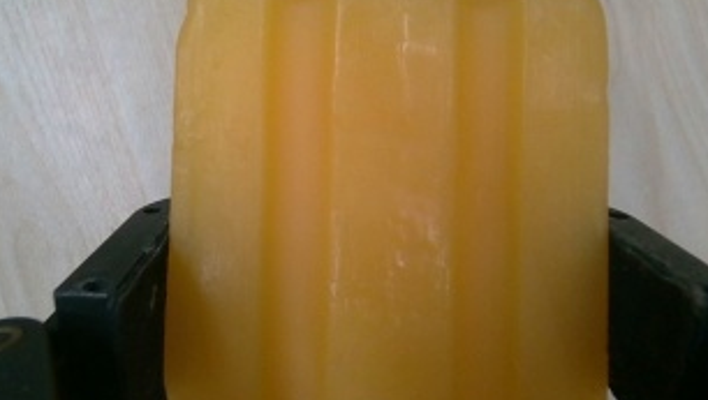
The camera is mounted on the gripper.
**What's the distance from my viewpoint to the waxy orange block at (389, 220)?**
About 7 cm

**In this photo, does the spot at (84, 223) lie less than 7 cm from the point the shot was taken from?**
Nope

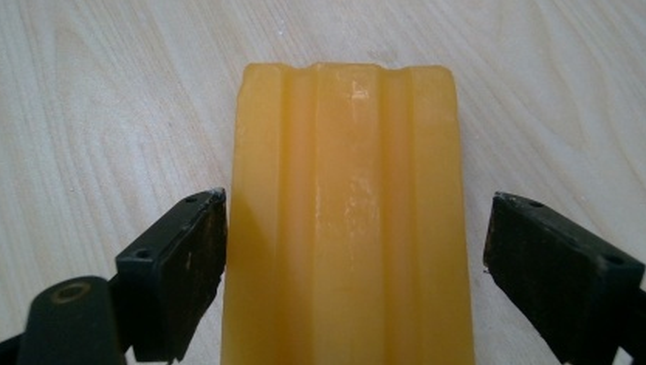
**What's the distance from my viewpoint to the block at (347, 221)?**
About 10 cm

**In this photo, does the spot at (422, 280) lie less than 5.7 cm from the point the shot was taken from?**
Nope

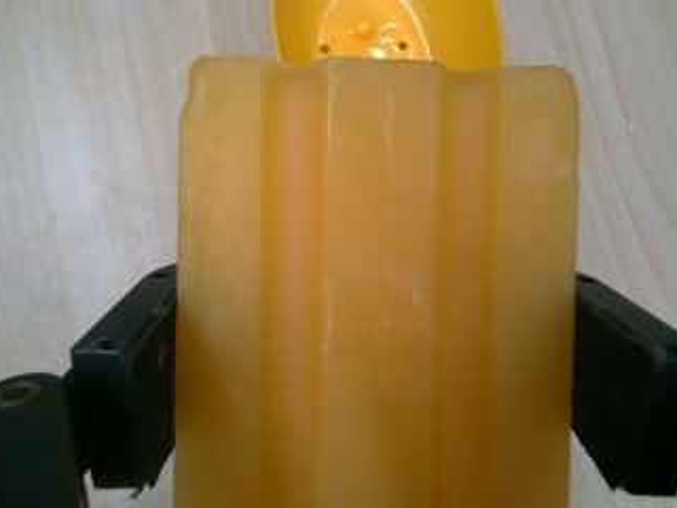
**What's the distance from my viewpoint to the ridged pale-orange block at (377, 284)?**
About 7 cm

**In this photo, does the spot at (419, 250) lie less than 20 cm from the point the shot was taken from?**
Yep

